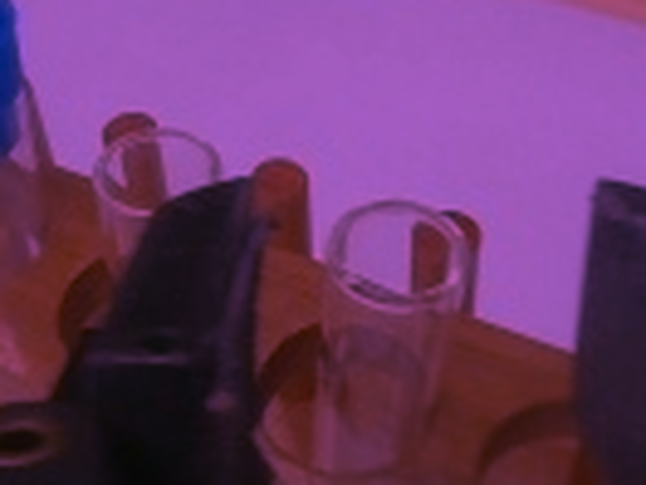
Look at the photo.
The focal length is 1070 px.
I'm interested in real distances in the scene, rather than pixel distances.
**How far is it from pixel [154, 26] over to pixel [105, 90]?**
31 millimeters

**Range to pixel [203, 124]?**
294 millimeters

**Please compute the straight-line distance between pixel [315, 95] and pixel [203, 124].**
33 millimeters

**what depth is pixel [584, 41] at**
309 millimeters

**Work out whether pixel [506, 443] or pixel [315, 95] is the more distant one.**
pixel [315, 95]

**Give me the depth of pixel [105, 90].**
306 millimeters

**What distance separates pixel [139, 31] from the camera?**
323 millimeters

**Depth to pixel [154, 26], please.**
325 millimeters

